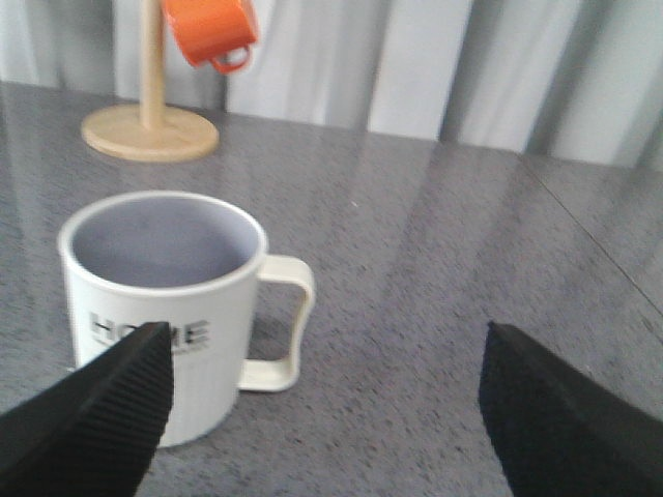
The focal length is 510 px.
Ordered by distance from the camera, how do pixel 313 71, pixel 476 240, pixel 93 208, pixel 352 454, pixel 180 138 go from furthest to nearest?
pixel 313 71 → pixel 180 138 → pixel 476 240 → pixel 352 454 → pixel 93 208

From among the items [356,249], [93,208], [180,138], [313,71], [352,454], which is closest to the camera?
[93,208]

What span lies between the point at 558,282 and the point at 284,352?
246 mm

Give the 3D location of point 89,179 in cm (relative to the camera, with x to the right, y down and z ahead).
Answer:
(-20.6, -4.9, 44.5)

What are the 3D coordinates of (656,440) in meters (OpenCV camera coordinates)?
(0.045, 0.028, 0.071)

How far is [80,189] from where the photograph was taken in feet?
1.401

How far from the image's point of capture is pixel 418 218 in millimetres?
476

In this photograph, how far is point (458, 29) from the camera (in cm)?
58.6

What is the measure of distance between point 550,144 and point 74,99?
603 millimetres

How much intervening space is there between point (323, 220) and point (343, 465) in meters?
0.235

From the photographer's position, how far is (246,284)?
21.0 cm

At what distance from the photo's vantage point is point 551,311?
38.4 cm

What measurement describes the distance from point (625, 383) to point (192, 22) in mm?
439

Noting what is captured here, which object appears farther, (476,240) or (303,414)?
(476,240)

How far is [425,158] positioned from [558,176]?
0.557ft

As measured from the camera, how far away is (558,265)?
17.45 inches

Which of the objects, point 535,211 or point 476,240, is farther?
point 535,211

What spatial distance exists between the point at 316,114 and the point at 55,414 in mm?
608

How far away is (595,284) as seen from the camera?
42.7cm

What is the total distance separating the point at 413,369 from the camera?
12.22 inches

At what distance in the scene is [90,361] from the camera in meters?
0.092

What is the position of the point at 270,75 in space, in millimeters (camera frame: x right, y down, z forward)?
(-69, -195, 619)

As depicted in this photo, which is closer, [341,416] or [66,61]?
[341,416]
